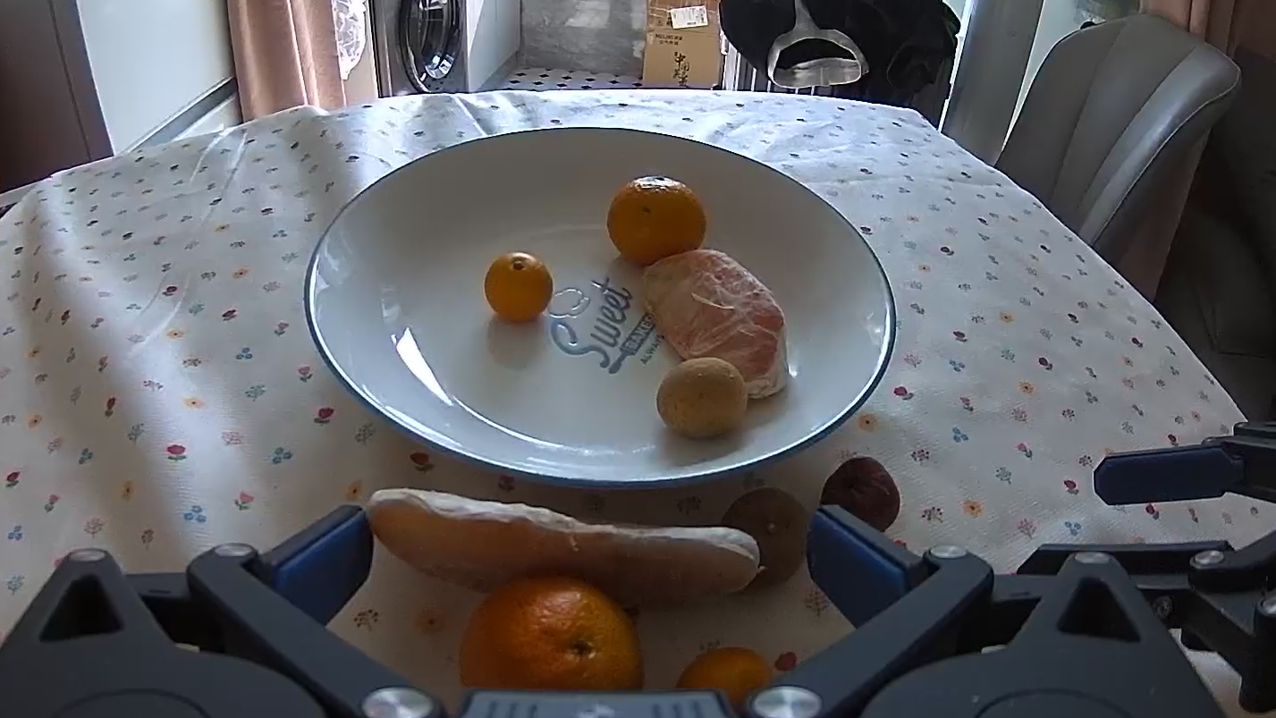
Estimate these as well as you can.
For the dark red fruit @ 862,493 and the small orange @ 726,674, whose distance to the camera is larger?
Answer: the dark red fruit
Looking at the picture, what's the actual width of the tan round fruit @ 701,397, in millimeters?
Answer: 29 millimetres
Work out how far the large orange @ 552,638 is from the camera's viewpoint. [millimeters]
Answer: 128 millimetres
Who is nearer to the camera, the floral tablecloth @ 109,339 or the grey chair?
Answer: the floral tablecloth
